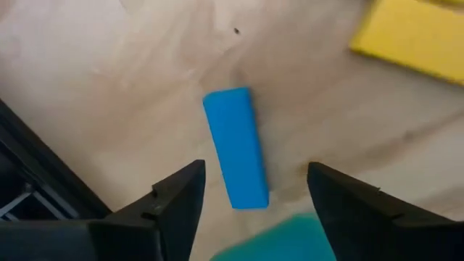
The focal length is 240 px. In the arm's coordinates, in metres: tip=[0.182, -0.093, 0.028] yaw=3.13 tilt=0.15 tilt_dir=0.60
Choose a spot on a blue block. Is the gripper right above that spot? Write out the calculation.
Blue block: at (228, 105)
Spot straight below the gripper: (257, 146)
Error right in the image ≈ -0.016 m
Error up in the image ≈ 0.024 m
Image right, in the arm's axes = (cos(yaw), sin(yaw)) = (cos(3.13), sin(3.13)) = (-1.000, 0.012)
Image up, in the arm's axes = (-sin(yaw), cos(yaw)) = (-0.012, -1.000)
Move = error right × image right + error up × image up = -0.016 × (-1.000, 0.012) + 0.024 × (-0.012, -1.000) = (0.016, -0.024) m
New position = tip + move = (0.182, -0.093) + (0.016, -0.024) = (0.198, -0.117) m
Distance to move = √(0.016² + (-0.024)²) = 0.029 m
Lined up (within 0.02 m)? 0.029 ≥ 0.02, so no
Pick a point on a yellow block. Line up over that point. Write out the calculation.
Yellow block: at (411, 32)
Spot straight below the gripper: (257, 146)
Error right in the image ≈ 0.064 m
Error up in the image ≈ 0.060 m
Image right, in the arm's axes = (cos(yaw), sin(yaw)) = (cos(3.13), sin(3.13)) = (-1.000, 0.012)
Image up, in the arm's axes = (-sin(yaw), cos(yaw)) = (-0.012, -1.000)
Move = error right × image right + error up × image up = 0.064 × (-1.000, 0.012) + 0.060 × (-0.012, -1.000) = (-0.065, -0.059) m
New position = tip + move = (0.182, -0.093) + (-0.065, -0.059) = (0.117, -0.152) m
Distance to move = √((-0.065)² + (-0.059)²) = 0.088 m
Lined up before moving (within 0.02 m)? 0.088 ≥ 0.02, so no
